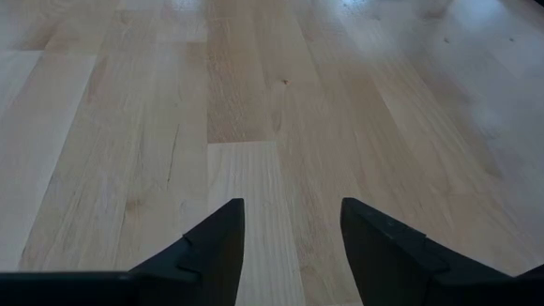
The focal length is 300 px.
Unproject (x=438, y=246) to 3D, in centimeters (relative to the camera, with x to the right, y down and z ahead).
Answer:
(3.8, 2.2, 7.1)

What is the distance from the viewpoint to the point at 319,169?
7.37 inches

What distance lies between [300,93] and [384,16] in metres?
0.166

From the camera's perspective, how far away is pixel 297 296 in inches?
5.46

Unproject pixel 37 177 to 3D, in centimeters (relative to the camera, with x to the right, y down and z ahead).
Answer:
(-13.1, 1.4, 16.5)

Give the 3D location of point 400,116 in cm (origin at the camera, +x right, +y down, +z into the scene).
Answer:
(9.3, -2.6, 22.5)

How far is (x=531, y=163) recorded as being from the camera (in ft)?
0.679

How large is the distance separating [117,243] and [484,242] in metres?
0.191

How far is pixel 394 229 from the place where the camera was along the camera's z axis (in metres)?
0.080

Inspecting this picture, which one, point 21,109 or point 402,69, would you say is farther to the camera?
point 402,69

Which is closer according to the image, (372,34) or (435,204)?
(435,204)

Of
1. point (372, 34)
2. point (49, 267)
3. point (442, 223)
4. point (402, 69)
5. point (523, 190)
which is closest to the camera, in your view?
point (49, 267)

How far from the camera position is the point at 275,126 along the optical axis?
0.680 feet

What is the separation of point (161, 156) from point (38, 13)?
215 millimetres

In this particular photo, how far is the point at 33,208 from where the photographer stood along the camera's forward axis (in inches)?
6.01

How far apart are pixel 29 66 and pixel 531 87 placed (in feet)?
1.334

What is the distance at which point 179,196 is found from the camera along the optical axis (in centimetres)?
16.5

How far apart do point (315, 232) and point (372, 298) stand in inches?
3.06

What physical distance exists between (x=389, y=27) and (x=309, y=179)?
0.213 metres

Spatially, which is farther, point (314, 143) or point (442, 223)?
point (314, 143)

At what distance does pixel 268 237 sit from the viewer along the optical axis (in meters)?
0.156

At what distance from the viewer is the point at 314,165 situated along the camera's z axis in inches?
7.42

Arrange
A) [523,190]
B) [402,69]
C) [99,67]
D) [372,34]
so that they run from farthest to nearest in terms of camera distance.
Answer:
[372,34] > [402,69] > [99,67] > [523,190]
